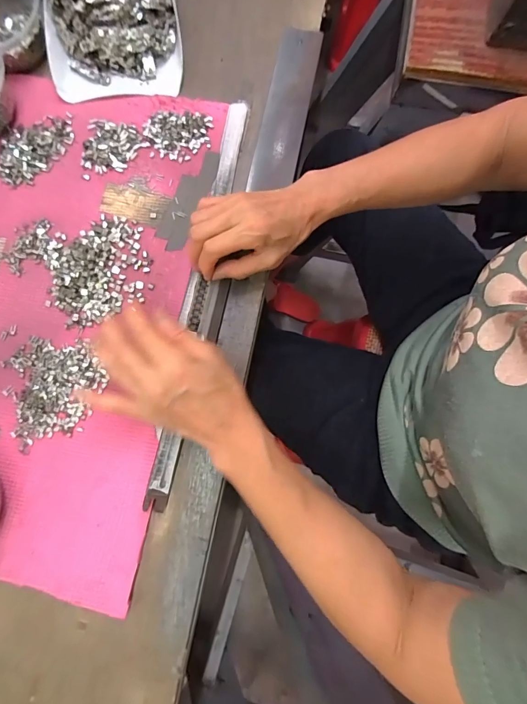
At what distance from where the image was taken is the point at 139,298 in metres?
0.367

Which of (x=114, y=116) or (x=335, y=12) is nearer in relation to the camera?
(x=114, y=116)

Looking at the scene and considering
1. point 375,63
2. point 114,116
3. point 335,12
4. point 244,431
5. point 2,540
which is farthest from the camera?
point 335,12

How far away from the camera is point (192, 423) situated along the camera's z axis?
30.3cm

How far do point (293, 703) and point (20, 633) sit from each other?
34.95 inches

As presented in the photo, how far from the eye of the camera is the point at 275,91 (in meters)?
0.409

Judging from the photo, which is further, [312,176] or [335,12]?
[335,12]

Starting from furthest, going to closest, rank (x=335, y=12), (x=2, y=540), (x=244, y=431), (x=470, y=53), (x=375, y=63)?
(x=335, y=12)
(x=375, y=63)
(x=470, y=53)
(x=2, y=540)
(x=244, y=431)

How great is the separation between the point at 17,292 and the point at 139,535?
0.892 feet

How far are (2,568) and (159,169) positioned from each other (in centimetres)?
42.1

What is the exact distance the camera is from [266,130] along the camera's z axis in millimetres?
404

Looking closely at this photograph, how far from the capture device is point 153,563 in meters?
0.355

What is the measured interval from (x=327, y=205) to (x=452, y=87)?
32.4 centimetres

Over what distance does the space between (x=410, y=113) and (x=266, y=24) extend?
0.248 m

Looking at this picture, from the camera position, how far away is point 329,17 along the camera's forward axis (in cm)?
110.1

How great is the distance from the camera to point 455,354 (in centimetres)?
34.4

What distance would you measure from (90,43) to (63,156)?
0.133m

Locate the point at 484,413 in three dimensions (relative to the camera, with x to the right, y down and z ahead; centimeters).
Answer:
(15.0, 3.9, 28.4)

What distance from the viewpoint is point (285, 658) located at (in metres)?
1.053

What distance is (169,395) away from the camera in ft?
0.935

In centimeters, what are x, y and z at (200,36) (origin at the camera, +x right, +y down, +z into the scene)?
(-7.8, -38.3, 39.9)

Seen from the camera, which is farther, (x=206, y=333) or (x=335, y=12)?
(x=335, y=12)

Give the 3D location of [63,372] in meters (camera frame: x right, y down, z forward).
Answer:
(-0.203, 0.018, 0.355)
